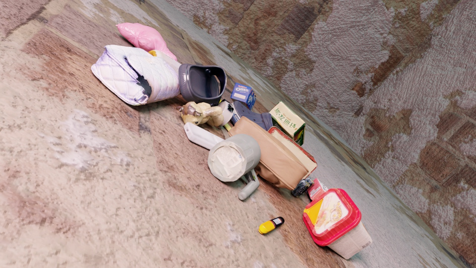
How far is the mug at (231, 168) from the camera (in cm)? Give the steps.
Opposite edges: (240, 133), (240, 200)
True size across the line of sight ≈ 13.3 cm
Size in pixels = 200 − 133 = 67 px
Focal length ≈ 340 px
Depth = focal length × true size / size in pixels = 340 × 13.3 / 67 = 67.5 cm
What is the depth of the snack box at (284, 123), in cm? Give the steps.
Opposite edges: (269, 111), (303, 141)
True size across the line of sight ≈ 15.7 cm
Size in pixels = √((303 − 269)² + (141 − 111)²) = 45 px
Depth = focal length × true size / size in pixels = 340 × 15.7 / 45 = 118.6 cm
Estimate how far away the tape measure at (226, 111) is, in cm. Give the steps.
Opposite edges: (223, 99), (227, 123)
True size across the line of sight ≈ 6.5 cm
Size in pixels = √((227 − 223)² + (123 − 99)²) = 24 px
Depth = focal length × true size / size in pixels = 340 × 6.5 / 24 = 92.1 cm
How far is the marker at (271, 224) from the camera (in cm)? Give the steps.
Opposite edges: (258, 231), (283, 218)
True size across the line of sight ≈ 5.3 cm
Size in pixels = √((283 − 258)² + (231 − 218)²) = 28 px
Depth = focal length × true size / size in pixels = 340 × 5.3 / 28 = 64.4 cm
